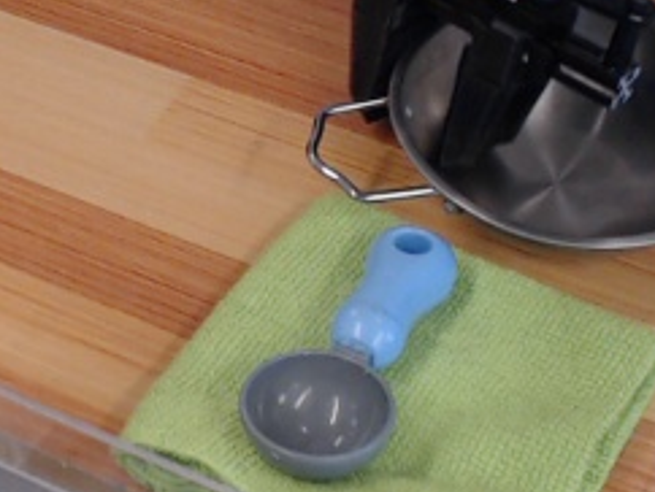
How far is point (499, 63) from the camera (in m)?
0.435
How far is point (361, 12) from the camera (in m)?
0.462
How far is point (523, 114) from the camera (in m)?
0.464
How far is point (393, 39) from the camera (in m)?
0.467
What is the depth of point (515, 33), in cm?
42.9
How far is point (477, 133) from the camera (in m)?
0.449
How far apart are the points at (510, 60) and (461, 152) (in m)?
0.035
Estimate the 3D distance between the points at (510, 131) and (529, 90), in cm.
1.5
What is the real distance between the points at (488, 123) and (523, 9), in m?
0.033
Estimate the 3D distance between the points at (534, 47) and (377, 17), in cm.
4.7
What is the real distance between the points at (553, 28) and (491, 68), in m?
0.019
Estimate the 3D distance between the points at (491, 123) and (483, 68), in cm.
1.6
